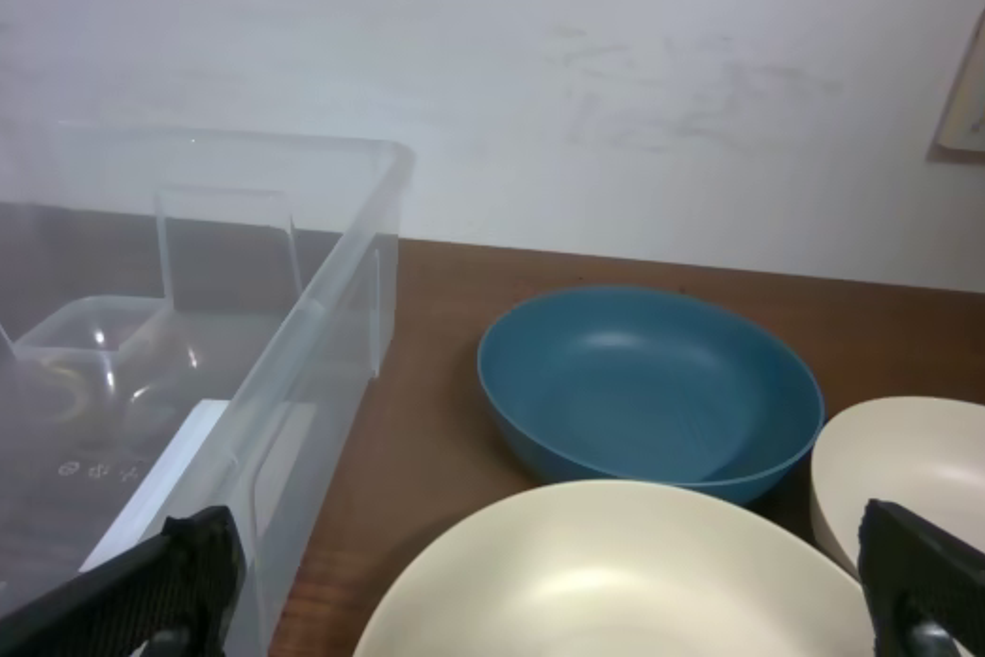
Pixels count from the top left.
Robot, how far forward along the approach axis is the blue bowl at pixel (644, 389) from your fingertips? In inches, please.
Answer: Roughly 11.4in.
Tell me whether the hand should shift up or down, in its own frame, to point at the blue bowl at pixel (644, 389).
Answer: Down.
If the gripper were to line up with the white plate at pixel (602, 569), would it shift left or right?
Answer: Right.
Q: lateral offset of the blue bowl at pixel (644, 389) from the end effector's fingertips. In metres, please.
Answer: 0.072m to the right.
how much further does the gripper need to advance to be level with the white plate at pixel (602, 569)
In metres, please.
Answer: Roughly 0.136m.
